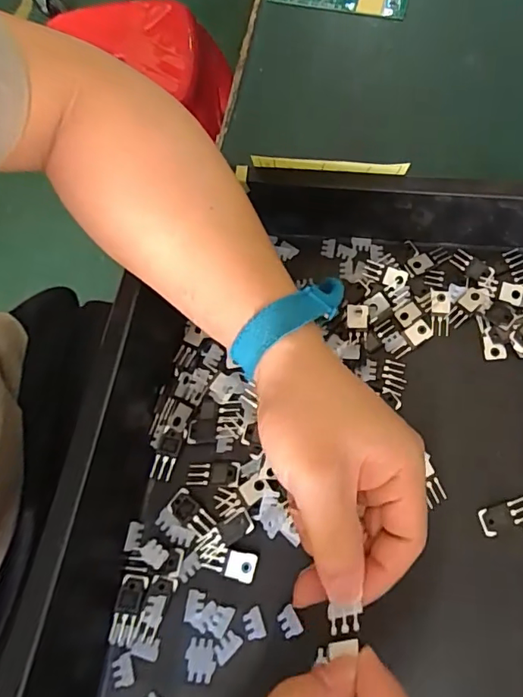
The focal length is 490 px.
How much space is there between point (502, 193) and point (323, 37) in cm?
29.0

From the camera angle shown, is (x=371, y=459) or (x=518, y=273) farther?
(x=518, y=273)

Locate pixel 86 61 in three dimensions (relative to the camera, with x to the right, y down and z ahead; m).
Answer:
(-0.099, -0.176, 0.297)

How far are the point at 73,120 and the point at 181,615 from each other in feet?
0.996

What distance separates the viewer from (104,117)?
0.964 feet

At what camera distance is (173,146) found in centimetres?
29.5

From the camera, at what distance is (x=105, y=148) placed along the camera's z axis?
295 millimetres

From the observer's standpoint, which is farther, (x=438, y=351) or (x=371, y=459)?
(x=438, y=351)

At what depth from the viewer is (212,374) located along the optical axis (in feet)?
1.264

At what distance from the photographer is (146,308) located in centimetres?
40.0

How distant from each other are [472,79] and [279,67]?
191 mm

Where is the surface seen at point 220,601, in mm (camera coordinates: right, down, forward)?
(-15, 147, 349)

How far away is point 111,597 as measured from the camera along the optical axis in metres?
0.363

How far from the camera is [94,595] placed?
0.367 meters

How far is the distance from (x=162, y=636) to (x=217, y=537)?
60 mm

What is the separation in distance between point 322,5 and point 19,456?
0.501 metres

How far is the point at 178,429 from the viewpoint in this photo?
37.6 cm

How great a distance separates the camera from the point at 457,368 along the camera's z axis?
0.342m

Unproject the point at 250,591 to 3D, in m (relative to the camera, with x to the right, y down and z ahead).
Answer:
(0.003, 0.142, 0.345)

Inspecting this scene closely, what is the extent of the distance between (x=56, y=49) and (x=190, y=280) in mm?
157
